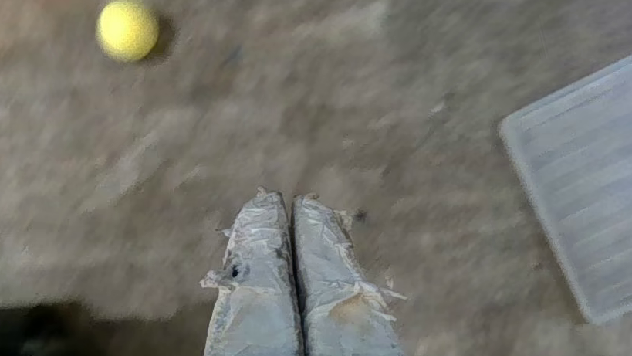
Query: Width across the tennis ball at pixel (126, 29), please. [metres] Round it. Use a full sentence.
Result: The real width of the tennis ball at pixel (126, 29) is roughly 0.07 m.
